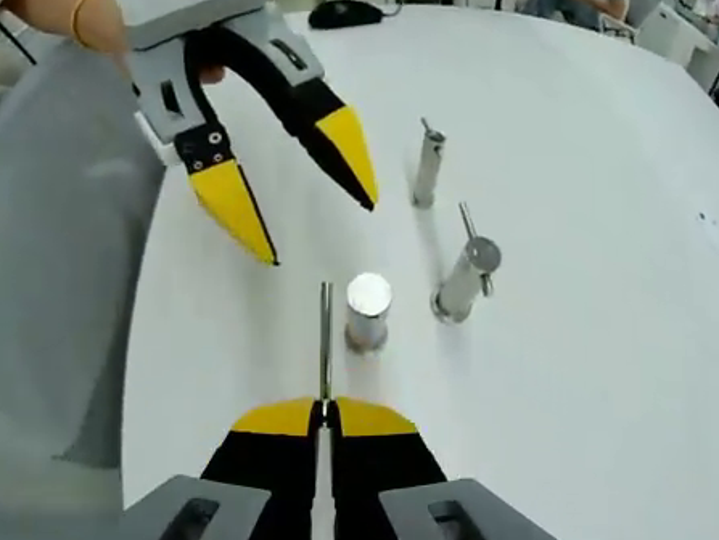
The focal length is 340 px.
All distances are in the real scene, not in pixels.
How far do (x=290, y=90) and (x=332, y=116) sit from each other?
2.3 centimetres

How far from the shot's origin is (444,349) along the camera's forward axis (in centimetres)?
19.5

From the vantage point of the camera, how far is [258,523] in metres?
0.045

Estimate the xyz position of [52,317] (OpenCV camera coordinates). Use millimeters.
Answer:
(-234, 42, 182)

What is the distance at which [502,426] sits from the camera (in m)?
0.173

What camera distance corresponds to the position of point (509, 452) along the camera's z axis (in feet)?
0.542

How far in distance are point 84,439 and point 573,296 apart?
1.444 feet

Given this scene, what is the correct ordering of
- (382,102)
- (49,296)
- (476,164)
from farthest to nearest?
(382,102) → (476,164) → (49,296)

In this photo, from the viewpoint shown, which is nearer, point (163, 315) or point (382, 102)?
point (163, 315)

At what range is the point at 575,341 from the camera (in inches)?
7.65

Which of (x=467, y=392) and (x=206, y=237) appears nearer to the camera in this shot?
(x=467, y=392)

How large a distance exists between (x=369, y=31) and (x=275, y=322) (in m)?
0.413

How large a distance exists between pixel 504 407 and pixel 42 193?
0.347 metres

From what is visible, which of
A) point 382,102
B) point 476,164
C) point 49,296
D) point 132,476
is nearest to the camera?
point 132,476

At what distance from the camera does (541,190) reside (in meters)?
0.252

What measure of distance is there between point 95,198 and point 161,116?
16.6 centimetres

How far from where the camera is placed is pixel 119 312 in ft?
0.857

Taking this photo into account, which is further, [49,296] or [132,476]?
[49,296]

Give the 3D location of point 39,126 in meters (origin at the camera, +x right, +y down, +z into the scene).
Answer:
(-0.245, -0.110, 0.158)

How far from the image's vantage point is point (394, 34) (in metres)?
0.383

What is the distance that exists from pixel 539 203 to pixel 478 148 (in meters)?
0.072

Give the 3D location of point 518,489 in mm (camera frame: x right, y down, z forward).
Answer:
(97, 128, 154)

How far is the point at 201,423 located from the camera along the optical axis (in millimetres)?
171
